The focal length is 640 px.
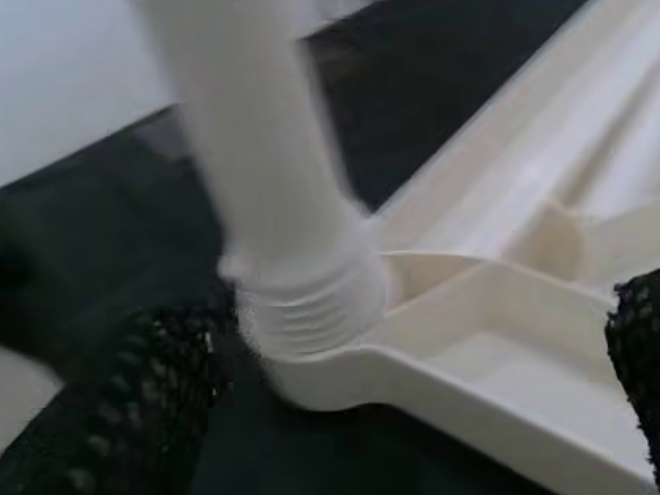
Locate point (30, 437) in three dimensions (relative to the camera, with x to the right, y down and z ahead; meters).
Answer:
(-0.031, 0.020, 0.068)

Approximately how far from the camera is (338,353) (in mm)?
213

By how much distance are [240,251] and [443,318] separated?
0.080 metres

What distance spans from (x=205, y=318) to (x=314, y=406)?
0.458 ft

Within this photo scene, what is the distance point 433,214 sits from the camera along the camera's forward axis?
0.917 feet

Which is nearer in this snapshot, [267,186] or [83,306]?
[267,186]

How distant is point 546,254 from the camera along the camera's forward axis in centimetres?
26.1

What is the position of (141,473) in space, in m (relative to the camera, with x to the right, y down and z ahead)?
(-0.021, 0.025, 0.070)

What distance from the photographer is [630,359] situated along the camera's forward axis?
9.2cm

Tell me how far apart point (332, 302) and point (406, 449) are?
56 mm

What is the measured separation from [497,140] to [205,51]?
181 mm

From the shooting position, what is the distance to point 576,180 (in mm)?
284

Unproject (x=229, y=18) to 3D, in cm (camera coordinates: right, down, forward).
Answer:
(-2.5, -5.8, 16.6)

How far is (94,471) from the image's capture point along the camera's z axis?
0.213ft

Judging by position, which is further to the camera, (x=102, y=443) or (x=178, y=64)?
(x=178, y=64)

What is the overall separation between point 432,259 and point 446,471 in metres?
0.086

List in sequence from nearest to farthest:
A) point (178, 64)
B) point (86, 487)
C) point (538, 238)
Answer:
point (86, 487) → point (178, 64) → point (538, 238)

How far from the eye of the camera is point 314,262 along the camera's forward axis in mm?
210

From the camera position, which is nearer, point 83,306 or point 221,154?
point 221,154

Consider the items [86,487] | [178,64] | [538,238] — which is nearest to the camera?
[86,487]

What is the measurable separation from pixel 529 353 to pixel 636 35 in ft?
0.735

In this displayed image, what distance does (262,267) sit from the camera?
0.697 feet

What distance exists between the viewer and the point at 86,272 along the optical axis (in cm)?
32.6
